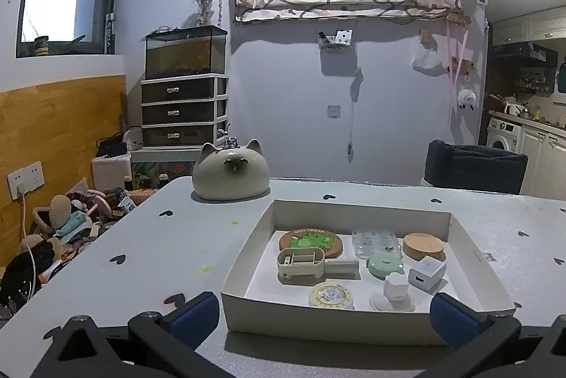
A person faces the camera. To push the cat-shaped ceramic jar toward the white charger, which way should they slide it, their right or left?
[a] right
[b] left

[b] left

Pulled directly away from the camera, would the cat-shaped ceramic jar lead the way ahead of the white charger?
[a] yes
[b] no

[a] yes

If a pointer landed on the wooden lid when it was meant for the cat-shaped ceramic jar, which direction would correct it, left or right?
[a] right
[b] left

[b] left

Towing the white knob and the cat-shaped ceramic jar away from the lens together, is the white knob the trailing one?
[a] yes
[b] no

[a] yes

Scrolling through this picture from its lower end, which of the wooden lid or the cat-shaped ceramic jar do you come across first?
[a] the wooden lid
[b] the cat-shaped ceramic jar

[a] the wooden lid

